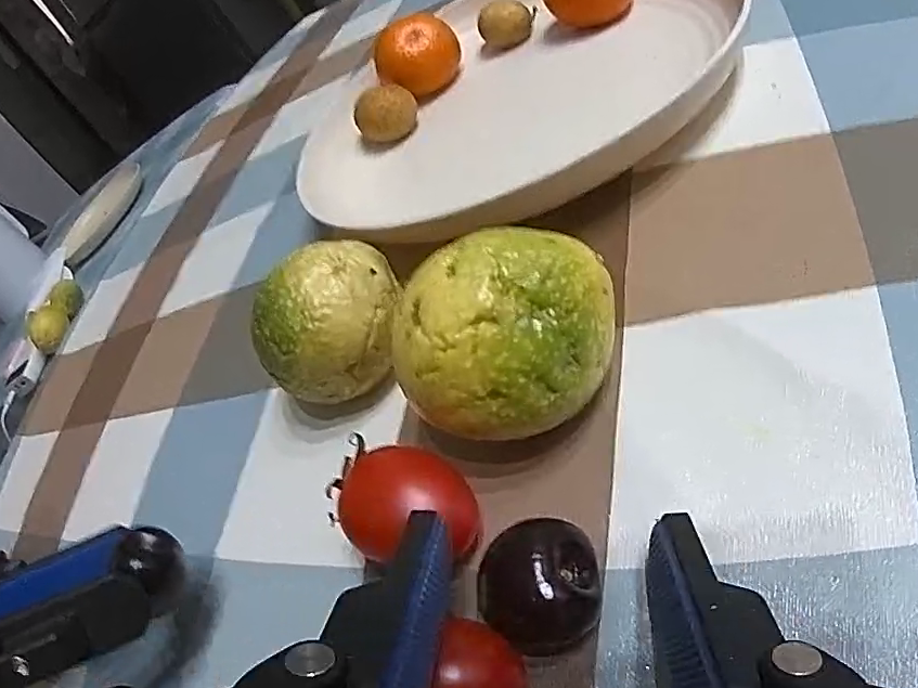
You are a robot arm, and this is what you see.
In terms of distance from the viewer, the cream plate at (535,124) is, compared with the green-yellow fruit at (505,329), farther.
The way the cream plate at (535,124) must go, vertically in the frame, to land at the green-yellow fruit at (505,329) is down.
